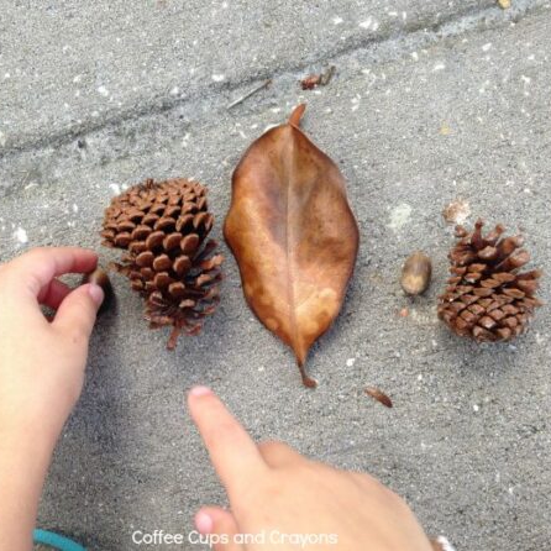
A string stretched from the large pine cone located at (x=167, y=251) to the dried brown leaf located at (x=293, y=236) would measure 0.071 m.
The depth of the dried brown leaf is 0.571 m.
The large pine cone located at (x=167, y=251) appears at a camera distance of 0.538 m.
